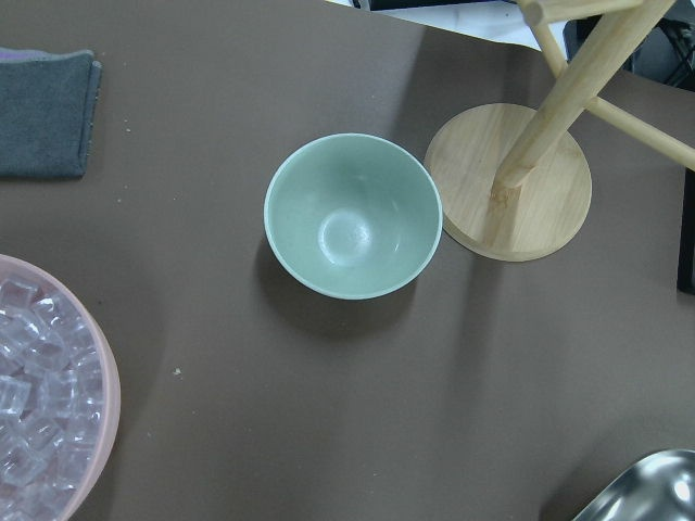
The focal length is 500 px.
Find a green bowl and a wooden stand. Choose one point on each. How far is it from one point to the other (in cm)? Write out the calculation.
Green bowl: at (352, 215), depth ~ 42.7 cm
Wooden stand: at (507, 180), depth ~ 42.7 cm
Offset in the image plane ~ 13.5 cm
Depth offset = 42.7 - 42.7 = 0.0 cm
Total distance = sqrt(offset in the image plane**2 + depth offset**2) = sqrt(13.5**2 + 0.0**2) = 13.5 cm
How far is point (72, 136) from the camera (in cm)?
43.2
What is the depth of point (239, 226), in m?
0.429
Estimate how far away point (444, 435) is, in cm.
38.6
